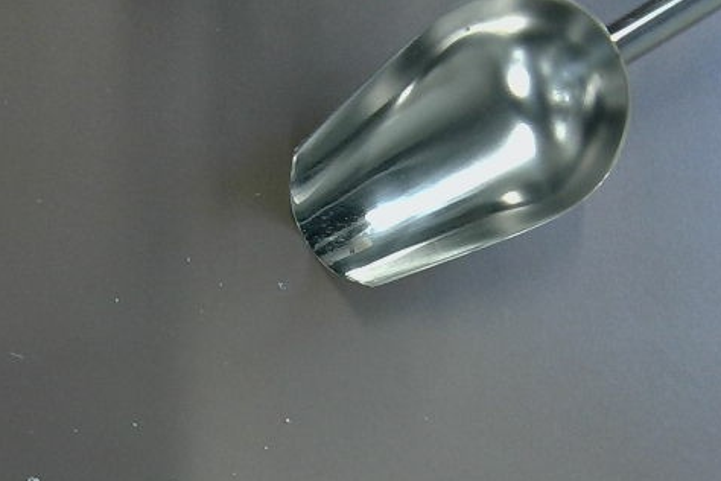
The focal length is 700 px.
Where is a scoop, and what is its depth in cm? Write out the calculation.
Location: (466, 127)
Endpoints: (457, 8), (598, 183)
Span in the image = √((598 - 457)² + (183 - 8)²) = 225 px
Physical span ≈ 9.4 cm
Depth = focal length · physical span / span in the image = 700 · 9.4 / 225 = 29.2 cm
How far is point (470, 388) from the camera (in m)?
0.331
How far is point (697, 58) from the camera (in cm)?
33.5
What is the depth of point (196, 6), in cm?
32.3
